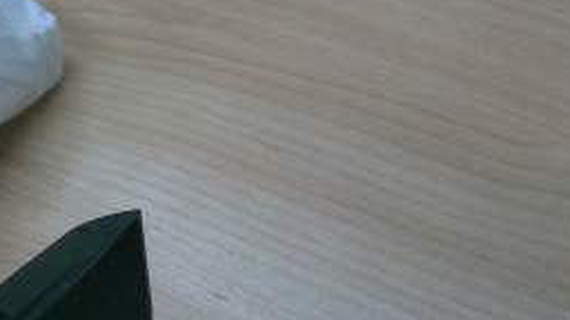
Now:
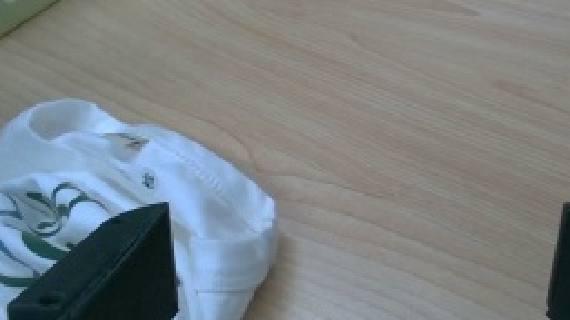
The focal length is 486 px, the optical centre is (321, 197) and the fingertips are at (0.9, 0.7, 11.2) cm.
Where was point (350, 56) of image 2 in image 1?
out of view
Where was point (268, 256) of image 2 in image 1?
[43, 62]
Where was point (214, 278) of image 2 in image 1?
out of view
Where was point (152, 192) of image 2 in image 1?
out of view
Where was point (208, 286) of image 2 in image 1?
out of view
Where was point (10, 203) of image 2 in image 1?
out of view
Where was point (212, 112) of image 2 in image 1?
out of view
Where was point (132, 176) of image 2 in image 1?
out of view
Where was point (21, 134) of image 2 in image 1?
out of view
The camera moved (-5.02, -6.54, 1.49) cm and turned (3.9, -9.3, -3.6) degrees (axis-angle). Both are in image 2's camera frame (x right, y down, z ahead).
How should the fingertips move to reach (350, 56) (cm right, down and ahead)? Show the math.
Match in image 1: out of view, so can't triangulate
Estimated depth: about 27.7 cm
Right of the camera = (x - centre x) * depth / focal length = (350 - 321) * 27.7 / 486 = 1.7 cm
Down from the camera = (y - centre y) * depth / focal length = (56 - 197) * 27.7 / 486 = -8.0 cm
From the fingertips = (right, down, depth) - fingertips = (1.7, -8.0, 27.7) - (0.9, 0.7, 11.2) = (0.8, -8.7, 16.5) cm
Is that point where the fingertips would close? no
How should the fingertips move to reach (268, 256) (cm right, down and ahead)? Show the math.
Match in image 1: (43, 62)
Lens distortion: small
Without the rotation = (43, 62) rotated by (-3.9, 9.3, 3.6) degrees = (150, 92)
Parallax in y = 92 - 256 = -164 px
Pixels from centre = 92 - 197 = -105 px
Depth = (focal length * move down - pixels from centre * move ahead) / parallax = (486 * (-6.54) - (-105) * 1.49) / (-164) = (-3178.44 - (-156.45)) / (-164) = -3021.99 / (-164) = 18.4 cm
Right of the camera = (x - centre x) * depth / focal length = (268 - 321) * 18.4 / 486 = -2.0 cm
Down from the camera = (y - centre y) * depth / focal length = (256 - 197) * 18.4 / 486 = 2.2 cm
From the fingertips = (right, down, depth) - fingertips = (-2.0, 2.2, 18.4) - (0.9, 0.7, 11.2) = (-2.9, 1.5, 7.2) cm
Is that point where the fingertips would close? no
